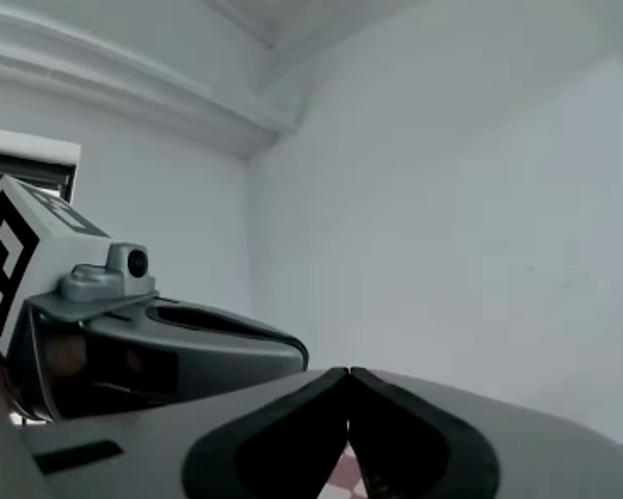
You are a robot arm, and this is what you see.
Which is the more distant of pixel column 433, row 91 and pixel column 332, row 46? Pixel column 332, row 46.
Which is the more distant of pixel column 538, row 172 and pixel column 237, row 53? Pixel column 237, row 53.
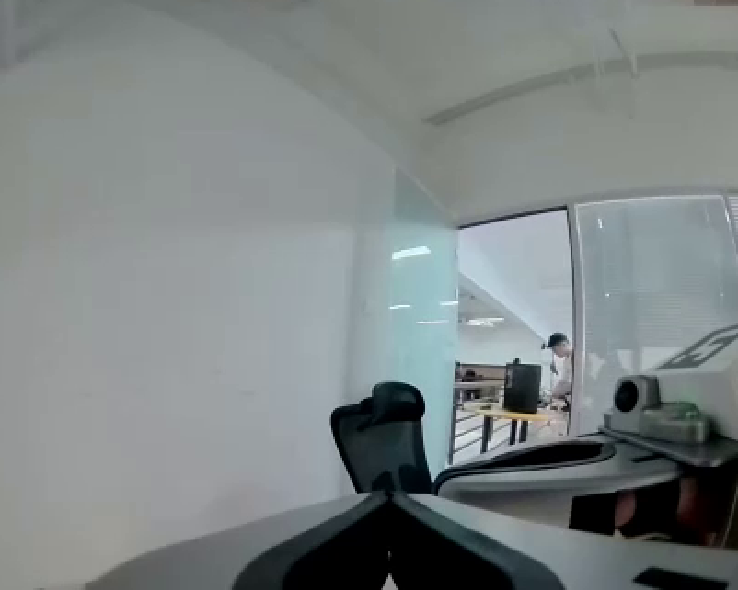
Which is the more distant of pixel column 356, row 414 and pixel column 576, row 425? Pixel column 576, row 425.
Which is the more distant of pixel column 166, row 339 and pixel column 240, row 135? Pixel column 240, row 135.
